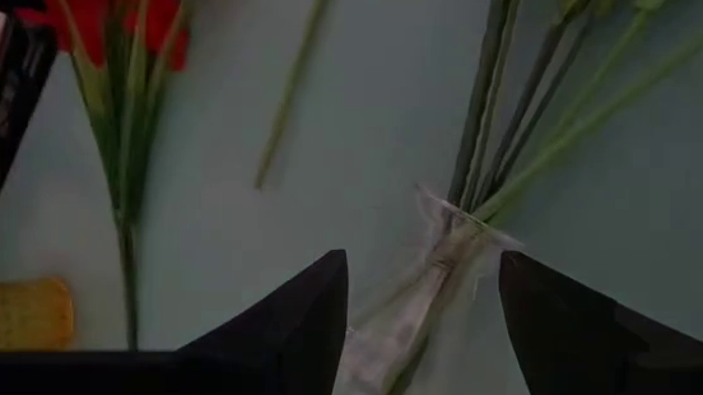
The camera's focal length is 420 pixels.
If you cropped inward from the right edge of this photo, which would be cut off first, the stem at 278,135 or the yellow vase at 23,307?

the stem

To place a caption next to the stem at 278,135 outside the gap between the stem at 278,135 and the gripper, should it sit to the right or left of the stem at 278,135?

left

